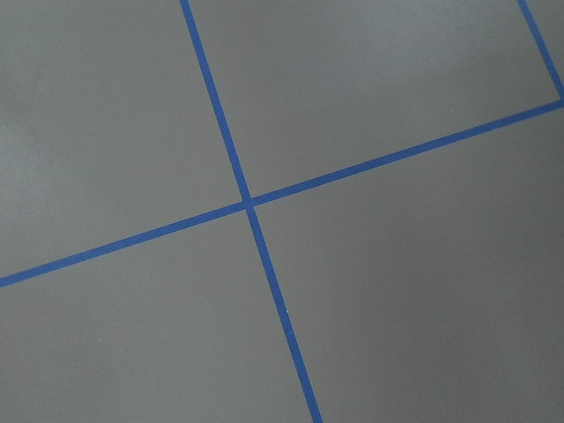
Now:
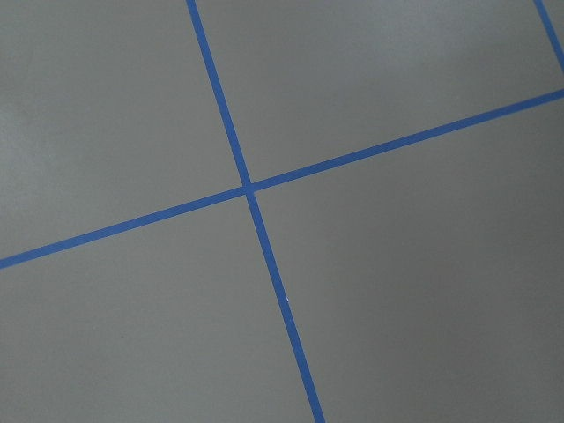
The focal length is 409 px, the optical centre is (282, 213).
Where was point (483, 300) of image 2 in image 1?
[478, 309]
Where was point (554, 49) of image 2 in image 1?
[546, 63]
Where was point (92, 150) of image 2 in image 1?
[97, 168]
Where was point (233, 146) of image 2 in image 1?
[233, 162]
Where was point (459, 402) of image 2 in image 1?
[456, 410]
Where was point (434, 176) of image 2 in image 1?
[428, 189]
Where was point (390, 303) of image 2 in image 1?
[388, 313]
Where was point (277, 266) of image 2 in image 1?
[277, 278]
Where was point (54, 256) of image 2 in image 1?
[61, 271]
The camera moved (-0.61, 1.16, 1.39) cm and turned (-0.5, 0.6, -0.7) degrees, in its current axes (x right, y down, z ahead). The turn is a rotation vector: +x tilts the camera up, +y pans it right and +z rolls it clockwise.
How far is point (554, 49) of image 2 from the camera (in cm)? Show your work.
Same point in image 1: (546, 63)
Lens distortion: small
With the camera's turn undone = (546, 63) rotated by (0.5, -0.6, 0.7) degrees = (543, 63)
Disparity in y = 63 − 49 = 14 px
Pixels from centre = 63 − 213 = -150 px
Depth = (focal length × move down − pixels from centre × move ahead) / disparity = (409 × 1.16 − (-150) × 1.39) / 14 = (474.44 − (-208.5)) / 14 = 682.94 / 14 = 48.8 cm
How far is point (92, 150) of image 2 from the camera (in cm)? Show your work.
Same point in image 1: (97, 168)
Lens distortion: small
With the camera's turn undone = (97, 168) rotated by (0.5, -0.6, 0.7) degrees = (92, 162)
Disparity in y = 162 − 150 = 12 px
Pixels from centre = 162 − 213 = -51 px
Depth = (focal length × move down − pixels from centre × move ahead) / disparity = (409 × 1.16 − (-51) × 1.39) / 12 = (474.44 − (-70.89)) / 12 = 545.33 / 12 = 45.4 cm
